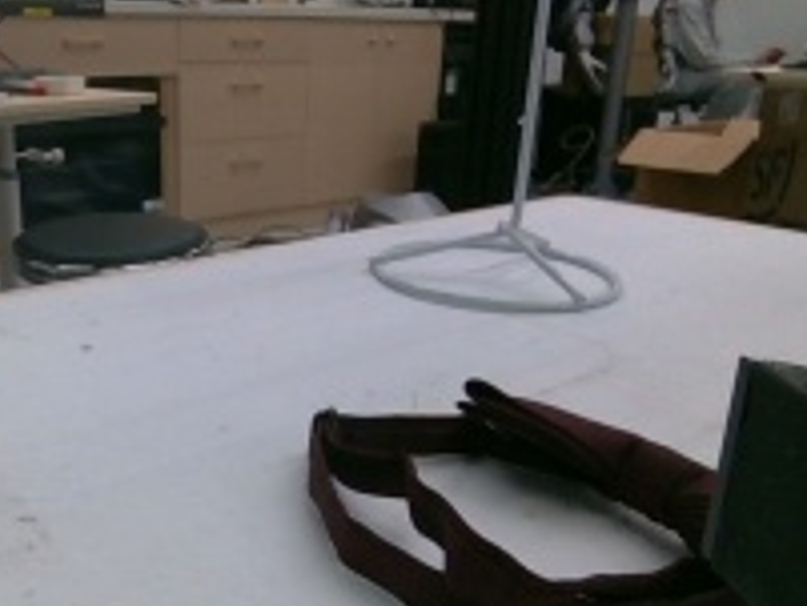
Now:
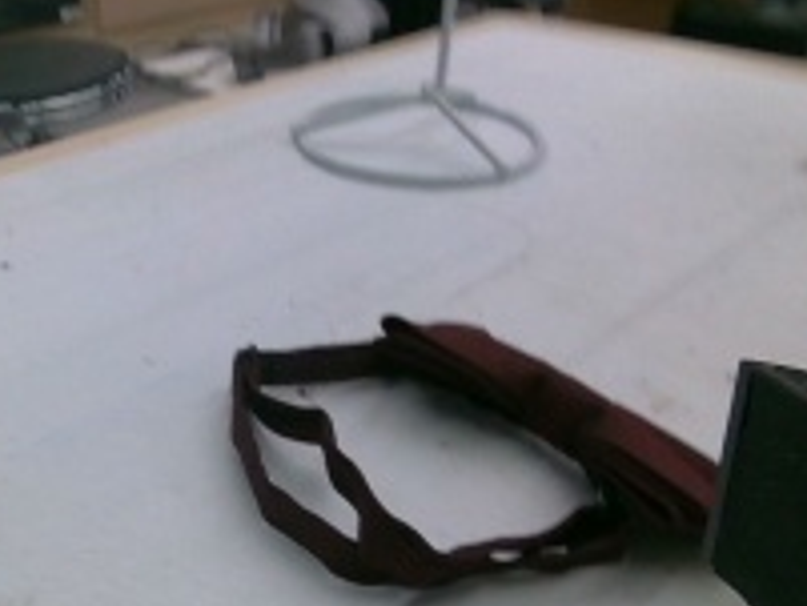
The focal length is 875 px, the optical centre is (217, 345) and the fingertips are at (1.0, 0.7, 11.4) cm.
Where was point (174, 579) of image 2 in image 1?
out of view
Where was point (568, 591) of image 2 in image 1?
out of view
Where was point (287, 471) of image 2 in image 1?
[367, 517]
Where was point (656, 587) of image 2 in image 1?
out of view
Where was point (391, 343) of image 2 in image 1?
[478, 407]
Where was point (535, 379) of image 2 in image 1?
[628, 445]
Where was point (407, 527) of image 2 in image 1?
[500, 551]
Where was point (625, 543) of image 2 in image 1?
out of view
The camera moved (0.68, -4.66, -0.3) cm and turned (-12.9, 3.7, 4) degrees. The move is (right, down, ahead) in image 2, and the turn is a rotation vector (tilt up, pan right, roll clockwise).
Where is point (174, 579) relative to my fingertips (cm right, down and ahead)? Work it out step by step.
Same point in image 1: out of view, so can't triangulate
Depth by eye ≈ 23.0 cm
Right of the camera = (x - centre x) · depth / focal length = (174 - 217) · 23.0 / 875 = -1.1 cm
Down from the camera = (y - centre y) · depth / focal length = (579 - 345) · 23.0 / 875 = 6.2 cm
From the fingertips = (right, down, depth) - fingertips = (-1.1, 6.2, 23.0) - (1.0, 0.7, 11.4) = (-2.1, 5.5, 11.6) cm
Would the fingertips close on that exact spot? no
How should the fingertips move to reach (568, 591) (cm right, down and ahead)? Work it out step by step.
Same point in image 1: out of view, so can't triangulate
Depth by eye ≈ 22.3 cm
Right of the camera = (x - centre x) · depth / focal length = (568 - 217) · 22.3 / 875 = 8.9 cm
Down from the camera = (y - centre y) · depth / focal length = (591 - 345) · 22.3 / 875 = 6.3 cm
From the fingertips = (right, down, depth) - fingertips = (8.9, 6.3, 22.3) - (1.0, 0.7, 11.4) = (7.9, 5.6, 10.9) cm
Would the fingertips close on that exact spot? no
